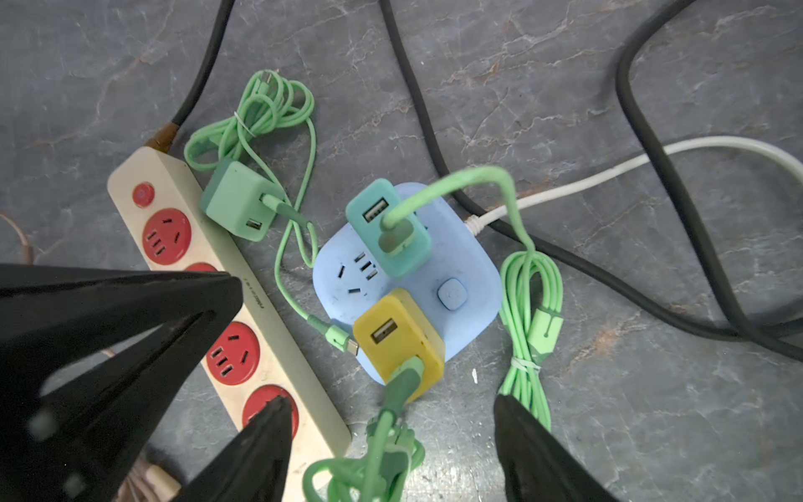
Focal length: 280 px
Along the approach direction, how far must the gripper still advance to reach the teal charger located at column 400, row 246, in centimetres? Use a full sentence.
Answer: The along-axis distance from the fingertips to the teal charger located at column 400, row 246 works out to 4.7 centimetres.
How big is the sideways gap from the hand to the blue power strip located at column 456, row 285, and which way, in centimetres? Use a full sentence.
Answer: The lateral move that lines the hand up with the blue power strip located at column 456, row 285 is 3.6 centimetres to the right.
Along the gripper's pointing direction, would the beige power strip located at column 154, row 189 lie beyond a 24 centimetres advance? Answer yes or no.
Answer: no
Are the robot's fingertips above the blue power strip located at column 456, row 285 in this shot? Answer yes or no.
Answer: No.
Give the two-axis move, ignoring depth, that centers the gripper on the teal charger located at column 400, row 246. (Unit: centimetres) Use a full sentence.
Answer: Pointing the fingers straight at the teal charger located at column 400, row 246 calls for a shift of 0.2 centimetres to the right and 3.5 centimetres up.
